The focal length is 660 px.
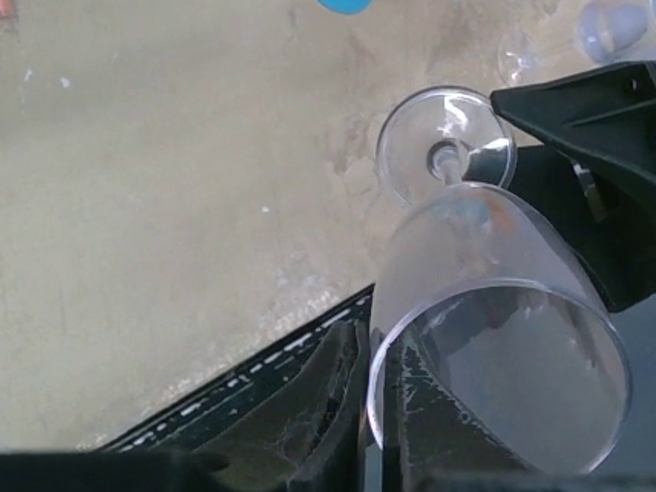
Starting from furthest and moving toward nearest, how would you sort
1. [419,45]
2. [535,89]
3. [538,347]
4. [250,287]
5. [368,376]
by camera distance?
[419,45], [250,287], [535,89], [538,347], [368,376]

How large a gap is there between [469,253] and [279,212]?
391 mm

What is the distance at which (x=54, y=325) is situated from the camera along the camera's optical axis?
45.3 centimetres

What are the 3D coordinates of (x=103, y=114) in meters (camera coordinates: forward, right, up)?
(0.472, -0.152, 0.091)

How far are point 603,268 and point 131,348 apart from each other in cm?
31.8

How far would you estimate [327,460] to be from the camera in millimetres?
73

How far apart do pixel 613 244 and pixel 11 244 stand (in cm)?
36.7

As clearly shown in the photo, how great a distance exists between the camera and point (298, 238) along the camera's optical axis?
1.783 feet

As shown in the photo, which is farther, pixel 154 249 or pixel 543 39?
pixel 543 39

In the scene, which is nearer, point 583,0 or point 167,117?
point 167,117

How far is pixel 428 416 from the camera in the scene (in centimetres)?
8.8

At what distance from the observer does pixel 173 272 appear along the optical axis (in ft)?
1.615

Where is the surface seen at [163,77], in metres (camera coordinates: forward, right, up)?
(0.493, -0.118, 0.123)

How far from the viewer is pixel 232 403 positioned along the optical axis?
50.6 centimetres

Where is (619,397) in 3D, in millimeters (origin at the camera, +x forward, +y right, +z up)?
(137, 63, -33)

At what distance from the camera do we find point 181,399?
49.2 centimetres

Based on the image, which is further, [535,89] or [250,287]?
[250,287]

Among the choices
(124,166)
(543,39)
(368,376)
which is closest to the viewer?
(368,376)

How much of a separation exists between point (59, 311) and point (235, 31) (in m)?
0.243

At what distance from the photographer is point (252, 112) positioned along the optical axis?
1.728 ft

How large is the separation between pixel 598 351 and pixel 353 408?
0.249 ft

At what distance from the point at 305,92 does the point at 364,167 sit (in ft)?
0.267

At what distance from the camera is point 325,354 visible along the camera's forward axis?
4.66 inches
